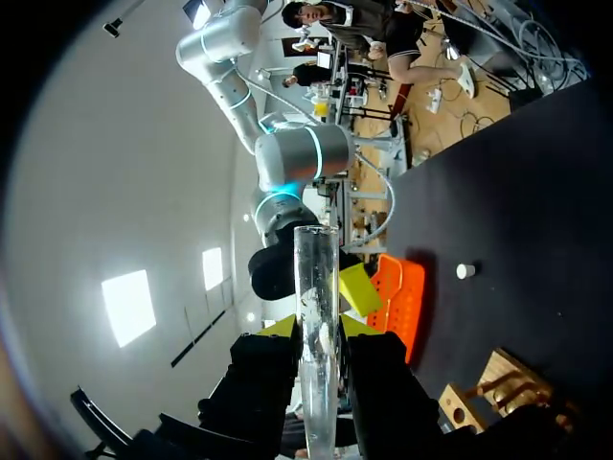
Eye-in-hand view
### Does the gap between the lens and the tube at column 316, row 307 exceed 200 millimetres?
Nope.

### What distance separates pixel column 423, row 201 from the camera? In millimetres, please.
409 millimetres.

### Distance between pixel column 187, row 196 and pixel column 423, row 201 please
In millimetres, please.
2728 millimetres.

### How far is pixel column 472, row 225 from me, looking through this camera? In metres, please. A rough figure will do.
0.25 metres.

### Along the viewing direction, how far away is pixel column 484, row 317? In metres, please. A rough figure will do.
0.20 metres.

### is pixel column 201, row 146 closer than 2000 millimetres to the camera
Nope.

